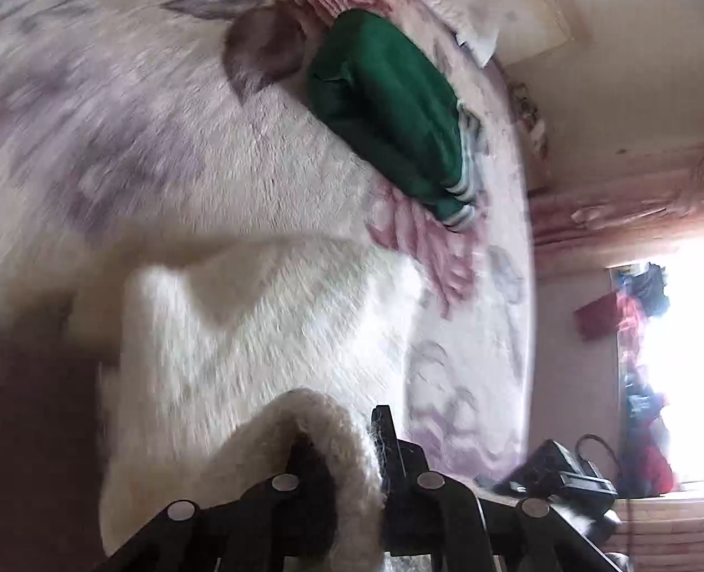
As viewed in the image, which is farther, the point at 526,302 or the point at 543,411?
the point at 543,411

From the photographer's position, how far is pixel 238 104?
1.062 feet

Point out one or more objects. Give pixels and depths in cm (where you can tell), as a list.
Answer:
- dark green garment (390, 110): 38.7 cm
- pale bedspread (74, 132)
- fuzzy white sweater (263, 332)

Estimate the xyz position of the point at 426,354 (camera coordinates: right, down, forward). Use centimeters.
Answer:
(10.7, 9.7, 47.4)

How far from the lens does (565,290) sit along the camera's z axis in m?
1.689

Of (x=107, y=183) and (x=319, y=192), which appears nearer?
(x=107, y=183)

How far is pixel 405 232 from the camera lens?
49.5 centimetres

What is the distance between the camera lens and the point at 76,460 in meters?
0.160

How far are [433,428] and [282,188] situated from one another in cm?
38.4

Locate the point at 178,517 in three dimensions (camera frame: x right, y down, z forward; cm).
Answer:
(-4.4, 5.6, 6.1)

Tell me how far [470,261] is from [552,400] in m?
1.331

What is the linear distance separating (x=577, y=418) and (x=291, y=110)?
175.3cm

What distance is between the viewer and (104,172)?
217 millimetres

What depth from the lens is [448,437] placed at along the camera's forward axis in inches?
18.93

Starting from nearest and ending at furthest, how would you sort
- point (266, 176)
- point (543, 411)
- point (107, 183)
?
point (107, 183)
point (266, 176)
point (543, 411)

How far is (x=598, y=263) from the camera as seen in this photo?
1.533m

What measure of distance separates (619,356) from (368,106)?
1673 millimetres

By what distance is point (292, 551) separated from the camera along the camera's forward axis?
64 mm
